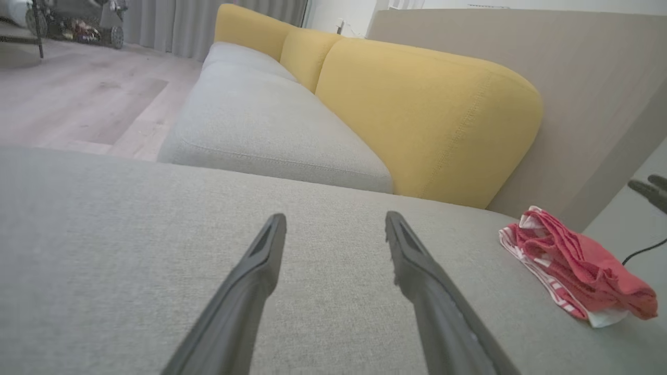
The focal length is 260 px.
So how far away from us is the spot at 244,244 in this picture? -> approximately 242 mm
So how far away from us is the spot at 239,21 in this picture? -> approximately 2297 mm
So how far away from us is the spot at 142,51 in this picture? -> approximately 2535 mm
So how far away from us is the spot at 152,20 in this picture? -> approximately 2656 mm
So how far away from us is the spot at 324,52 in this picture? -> approximately 1485 mm
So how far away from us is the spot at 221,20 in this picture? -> approximately 2289 mm
